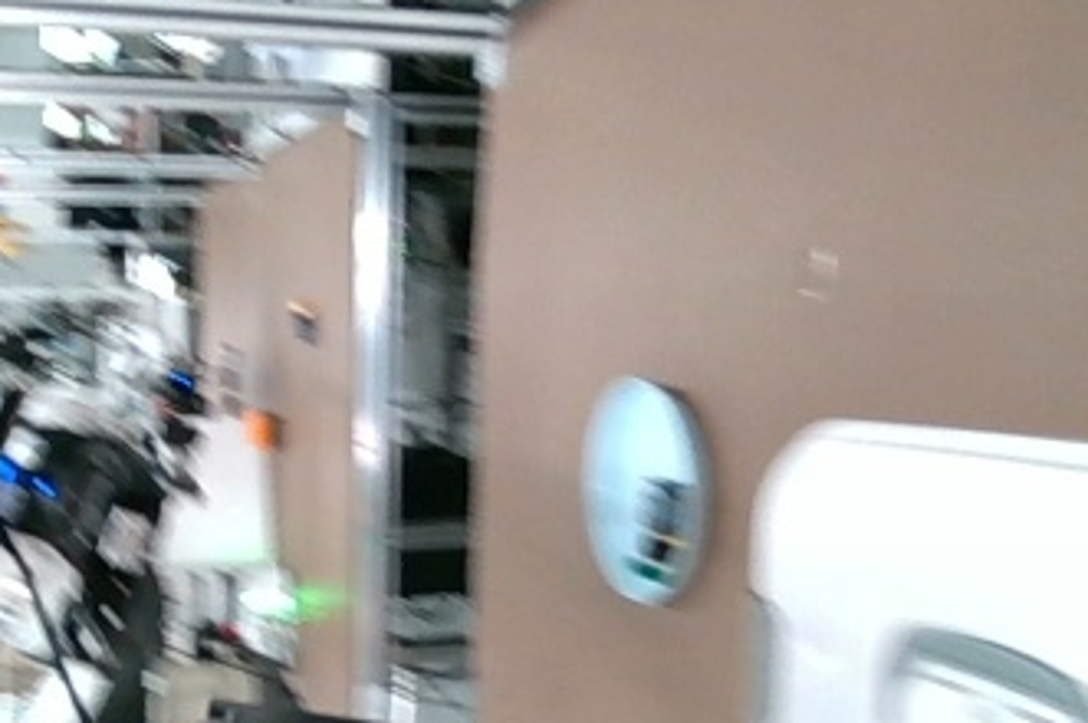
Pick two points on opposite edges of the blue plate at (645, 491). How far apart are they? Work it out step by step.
Actual size ≈ 18.1 cm
Edge pixels: (647, 382), (647, 603)
Apparent size = 603 − 382 = 221 px
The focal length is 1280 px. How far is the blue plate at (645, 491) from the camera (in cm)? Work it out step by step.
Depth = focal length × actual size ÷ apparent size = 1280 × 18.1 ÷ 221 = 104.8 cm
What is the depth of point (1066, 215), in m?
0.621
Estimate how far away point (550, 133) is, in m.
1.280
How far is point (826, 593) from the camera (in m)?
0.566
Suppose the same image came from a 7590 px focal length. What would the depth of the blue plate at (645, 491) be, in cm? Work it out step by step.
Depth = focal length × actual size ÷ apparent size = 7590 × 18.1 ÷ 221 = 621.6 cm
